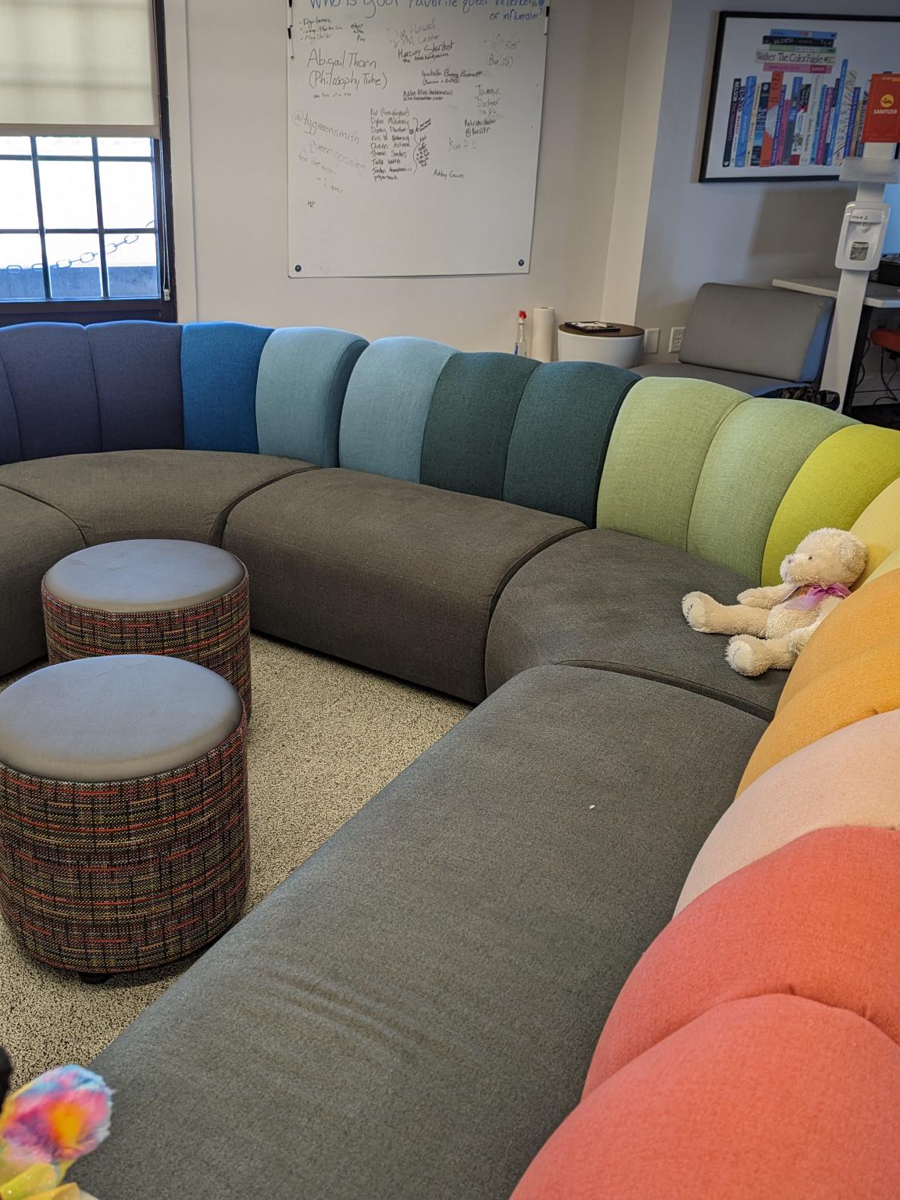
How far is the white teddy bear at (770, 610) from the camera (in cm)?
203.1
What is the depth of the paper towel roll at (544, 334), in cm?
498.4
